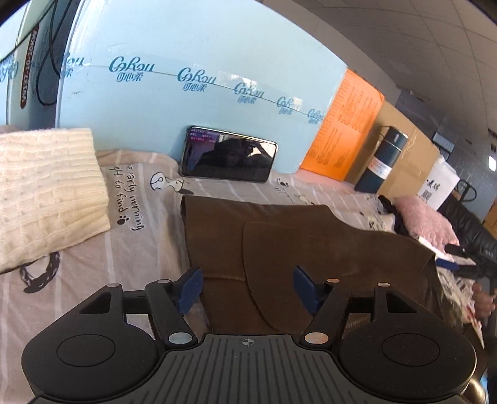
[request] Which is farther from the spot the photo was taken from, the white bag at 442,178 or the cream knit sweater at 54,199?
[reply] white bag
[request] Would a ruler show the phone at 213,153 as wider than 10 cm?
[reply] no
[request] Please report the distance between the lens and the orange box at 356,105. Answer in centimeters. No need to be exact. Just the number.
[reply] 50
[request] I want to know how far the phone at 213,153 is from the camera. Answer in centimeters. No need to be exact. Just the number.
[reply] 33
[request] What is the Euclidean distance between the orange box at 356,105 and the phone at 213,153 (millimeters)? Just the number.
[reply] 412
